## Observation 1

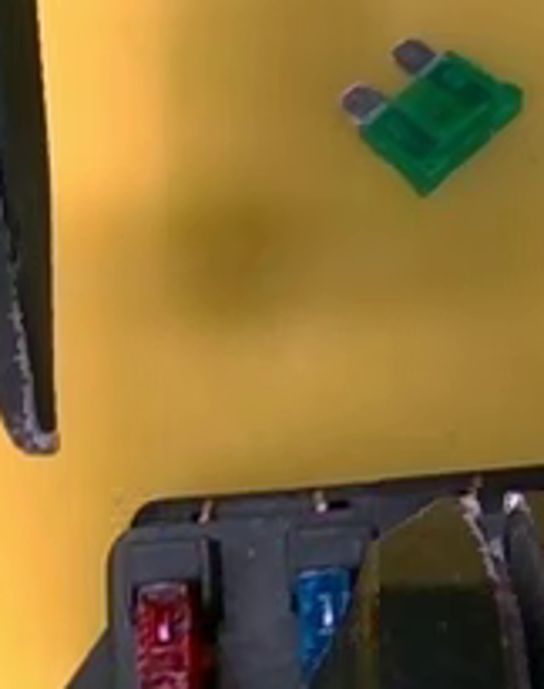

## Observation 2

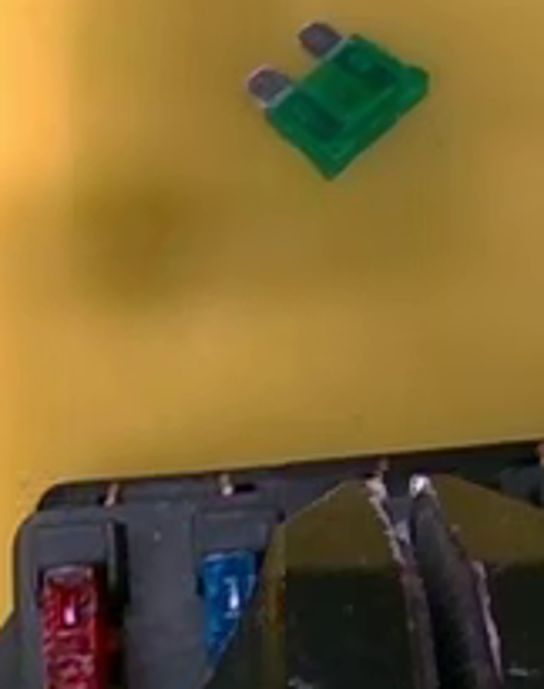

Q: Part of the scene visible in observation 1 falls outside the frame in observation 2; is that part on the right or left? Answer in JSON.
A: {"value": "left"}
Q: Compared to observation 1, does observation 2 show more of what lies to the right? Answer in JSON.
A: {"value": "yes"}
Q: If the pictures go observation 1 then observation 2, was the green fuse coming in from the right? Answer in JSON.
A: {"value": "yes"}
